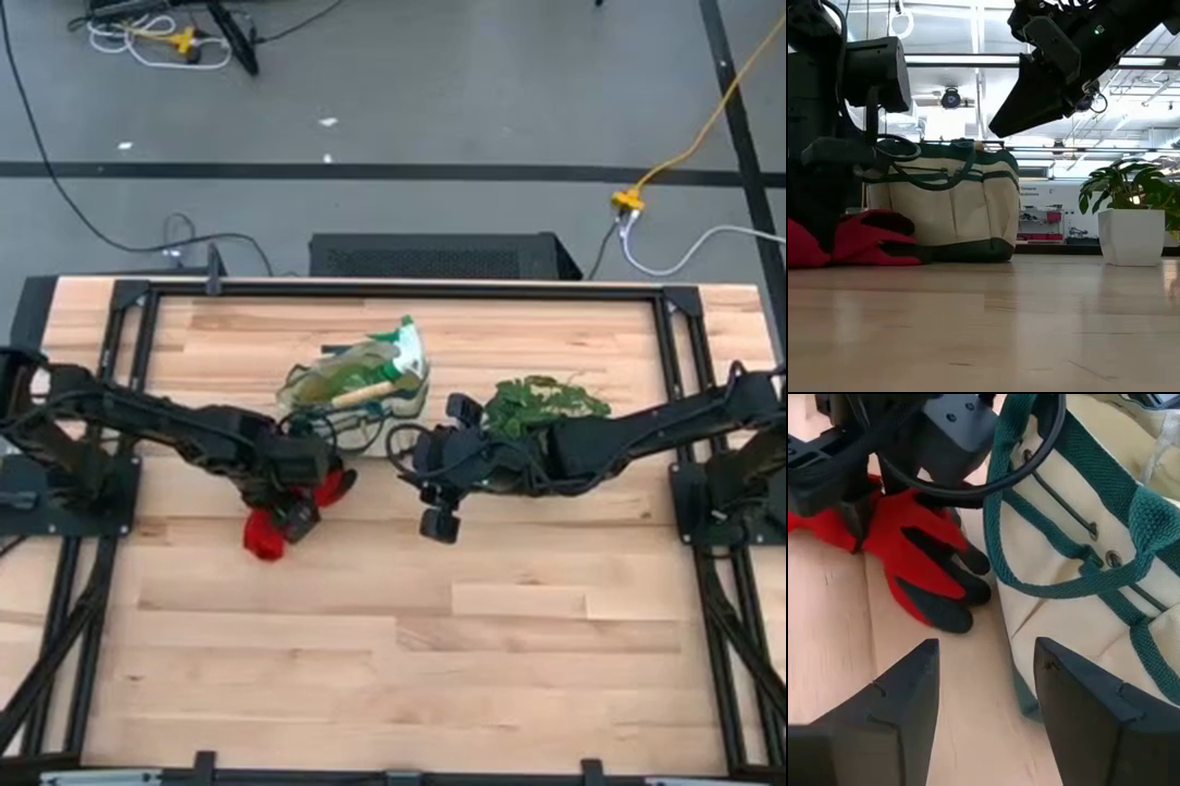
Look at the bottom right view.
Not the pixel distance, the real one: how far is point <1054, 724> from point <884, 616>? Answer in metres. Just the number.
0.196

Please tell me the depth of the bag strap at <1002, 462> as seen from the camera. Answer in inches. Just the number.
7.7

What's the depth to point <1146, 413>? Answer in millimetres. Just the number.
219

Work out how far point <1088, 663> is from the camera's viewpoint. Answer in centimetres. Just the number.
8.8

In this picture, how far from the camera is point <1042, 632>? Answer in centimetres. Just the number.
21.9

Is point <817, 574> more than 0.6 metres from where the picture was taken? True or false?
false

